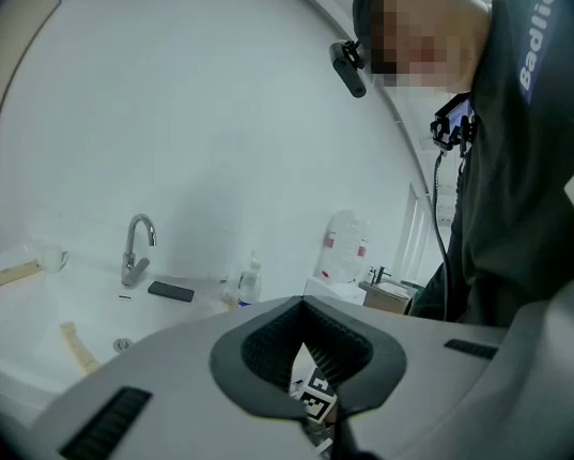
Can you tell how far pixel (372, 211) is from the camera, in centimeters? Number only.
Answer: 140.3
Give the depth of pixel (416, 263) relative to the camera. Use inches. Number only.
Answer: 123.1
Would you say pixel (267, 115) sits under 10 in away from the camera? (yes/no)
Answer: No.
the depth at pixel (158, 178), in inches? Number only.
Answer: 18.3
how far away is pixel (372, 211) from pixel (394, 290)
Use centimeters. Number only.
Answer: 88.3
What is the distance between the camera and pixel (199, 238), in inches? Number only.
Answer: 23.4
